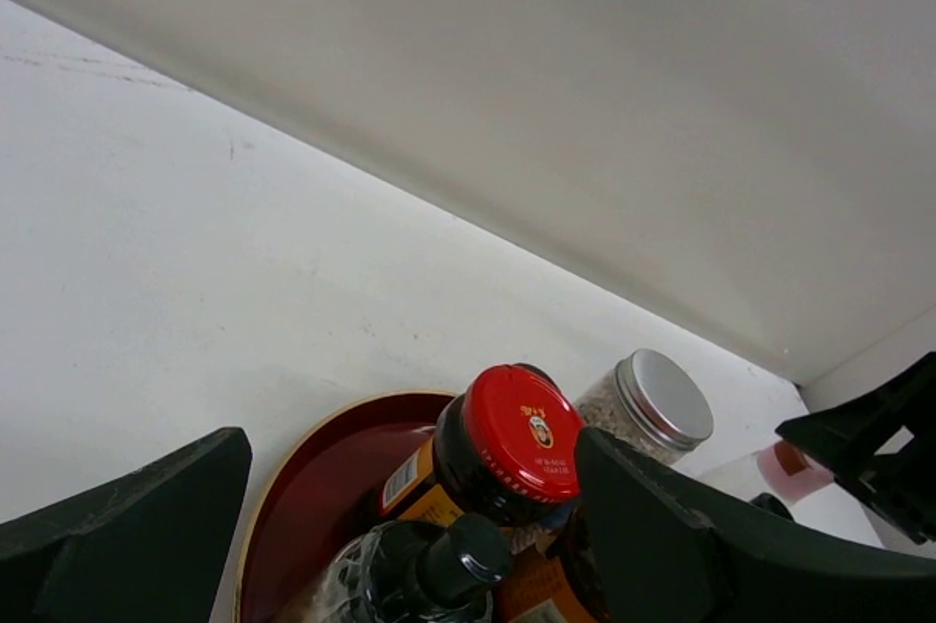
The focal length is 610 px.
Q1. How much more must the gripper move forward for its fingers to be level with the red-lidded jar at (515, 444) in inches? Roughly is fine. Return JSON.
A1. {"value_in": 2}

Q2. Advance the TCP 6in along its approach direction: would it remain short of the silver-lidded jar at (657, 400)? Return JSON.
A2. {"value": false}

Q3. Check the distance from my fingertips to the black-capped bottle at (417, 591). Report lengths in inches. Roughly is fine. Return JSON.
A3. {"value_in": 3}

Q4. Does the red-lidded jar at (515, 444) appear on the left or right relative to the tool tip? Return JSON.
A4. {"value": "right"}

